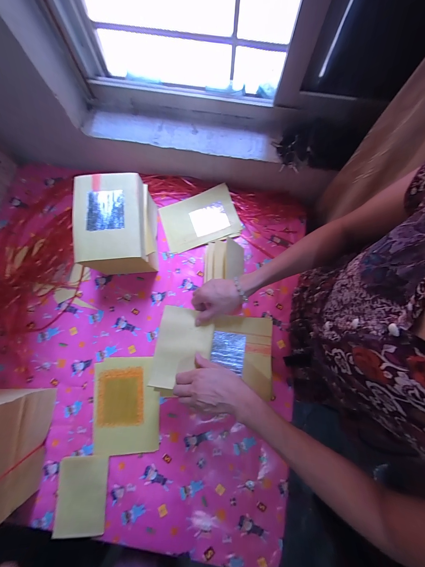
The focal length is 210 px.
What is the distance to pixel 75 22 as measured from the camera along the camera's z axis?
53.0cm

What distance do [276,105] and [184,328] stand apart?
0.603 meters

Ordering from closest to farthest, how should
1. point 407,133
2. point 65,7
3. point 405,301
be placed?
point 405,301, point 407,133, point 65,7

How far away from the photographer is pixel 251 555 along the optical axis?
1.631ft

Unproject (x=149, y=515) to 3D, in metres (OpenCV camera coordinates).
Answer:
(-0.151, 0.559, 0.511)

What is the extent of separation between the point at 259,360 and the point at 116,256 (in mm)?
395

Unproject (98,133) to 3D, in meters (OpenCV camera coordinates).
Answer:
(-0.334, -0.442, 0.623)

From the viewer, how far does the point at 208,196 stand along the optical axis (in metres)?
0.677

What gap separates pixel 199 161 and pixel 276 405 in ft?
2.372

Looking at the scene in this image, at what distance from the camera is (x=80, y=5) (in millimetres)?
551

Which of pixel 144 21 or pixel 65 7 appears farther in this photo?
pixel 144 21

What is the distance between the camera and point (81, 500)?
510 millimetres

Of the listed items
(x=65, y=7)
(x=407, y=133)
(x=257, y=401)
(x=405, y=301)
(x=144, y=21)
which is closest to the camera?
(x=405, y=301)

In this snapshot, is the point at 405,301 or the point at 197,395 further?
the point at 197,395

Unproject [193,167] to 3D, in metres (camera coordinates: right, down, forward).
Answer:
(-0.060, -0.362, 0.666)

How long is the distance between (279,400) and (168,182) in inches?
28.64

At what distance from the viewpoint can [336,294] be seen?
0.317 metres

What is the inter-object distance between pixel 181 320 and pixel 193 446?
359 mm

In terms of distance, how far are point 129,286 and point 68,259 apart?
208 mm

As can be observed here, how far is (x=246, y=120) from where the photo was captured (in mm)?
584

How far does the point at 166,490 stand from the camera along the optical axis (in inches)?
20.70

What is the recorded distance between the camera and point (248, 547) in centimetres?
50.3

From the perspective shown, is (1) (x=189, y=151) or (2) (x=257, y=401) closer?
(2) (x=257, y=401)
